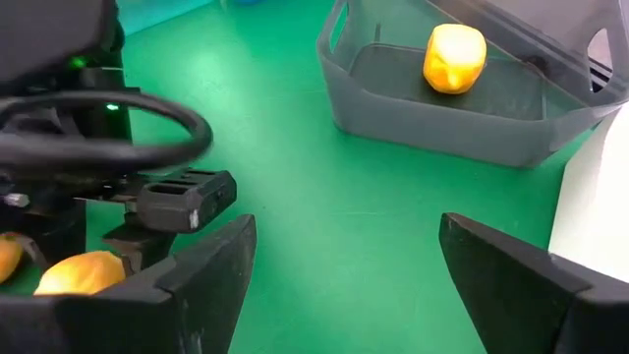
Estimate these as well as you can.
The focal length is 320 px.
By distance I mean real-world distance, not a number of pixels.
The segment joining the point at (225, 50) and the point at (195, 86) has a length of 0.062 m.
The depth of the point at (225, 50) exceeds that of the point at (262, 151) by 0.077 m.
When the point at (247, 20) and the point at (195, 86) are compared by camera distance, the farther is the point at (247, 20).
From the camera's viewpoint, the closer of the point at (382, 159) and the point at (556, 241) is the point at (556, 241).
